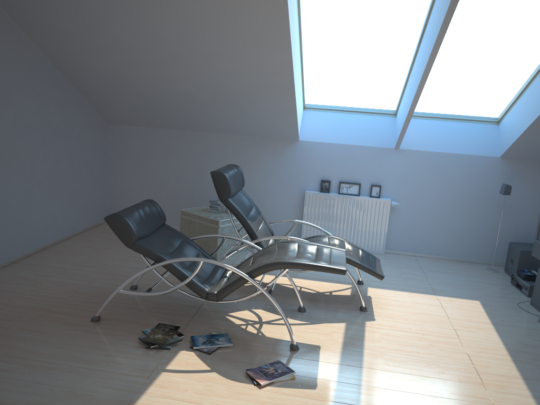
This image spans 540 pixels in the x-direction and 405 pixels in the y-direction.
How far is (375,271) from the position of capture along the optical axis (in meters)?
4.66

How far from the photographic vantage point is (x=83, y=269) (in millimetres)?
5177

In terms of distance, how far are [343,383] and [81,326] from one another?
7.17ft

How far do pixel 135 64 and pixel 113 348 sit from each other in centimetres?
322

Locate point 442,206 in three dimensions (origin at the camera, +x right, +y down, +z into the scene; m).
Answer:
(2.41, 0.06, 6.52)

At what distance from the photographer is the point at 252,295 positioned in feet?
12.5

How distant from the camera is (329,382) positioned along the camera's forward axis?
11.0 feet

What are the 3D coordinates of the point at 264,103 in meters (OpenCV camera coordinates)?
(-0.06, -1.22, 5.77)

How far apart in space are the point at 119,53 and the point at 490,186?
502cm

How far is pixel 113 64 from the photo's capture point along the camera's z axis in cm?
537

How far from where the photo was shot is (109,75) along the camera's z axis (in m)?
5.62

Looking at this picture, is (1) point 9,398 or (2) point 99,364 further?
(2) point 99,364

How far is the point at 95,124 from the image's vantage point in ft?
21.9

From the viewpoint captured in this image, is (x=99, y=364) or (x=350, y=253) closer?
(x=99, y=364)

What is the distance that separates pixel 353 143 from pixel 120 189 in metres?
3.58

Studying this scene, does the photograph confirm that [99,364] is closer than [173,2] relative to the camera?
Yes

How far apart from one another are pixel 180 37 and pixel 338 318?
125 inches

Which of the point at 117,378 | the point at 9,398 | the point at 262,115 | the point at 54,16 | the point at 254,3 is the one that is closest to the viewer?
the point at 9,398

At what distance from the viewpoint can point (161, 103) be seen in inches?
241

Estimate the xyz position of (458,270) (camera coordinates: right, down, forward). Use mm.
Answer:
(2498, 898, 6197)

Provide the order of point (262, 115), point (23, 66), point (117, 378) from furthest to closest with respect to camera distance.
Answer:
point (262, 115) > point (23, 66) > point (117, 378)

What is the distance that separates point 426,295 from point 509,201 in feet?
7.17

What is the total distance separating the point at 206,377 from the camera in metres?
3.29
